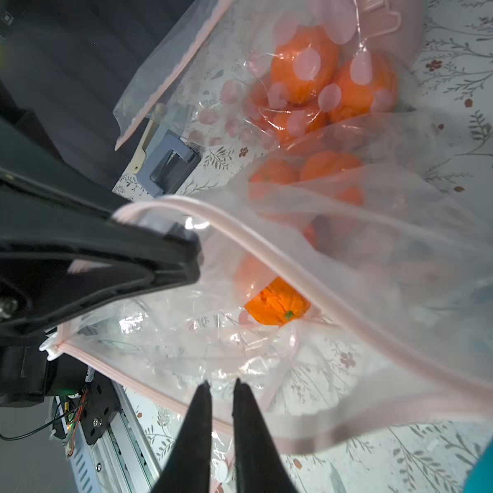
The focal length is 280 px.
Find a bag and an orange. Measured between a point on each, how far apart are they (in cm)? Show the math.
Bag: at (257, 70), depth ≈ 31.4 cm
Orange: at (312, 38), depth ≈ 27.1 cm
Difference across the image ≈ 4.9 cm
Depth difference = 31.4 - 27.1 = 4.3 cm
Straight-line distance = sqrt(difference across the image^2 + depth difference^2) = sqrt(4.9^2 + 4.3^2) = 6.5 cm
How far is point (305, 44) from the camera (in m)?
0.275
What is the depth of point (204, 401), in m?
0.082
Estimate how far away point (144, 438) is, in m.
0.356
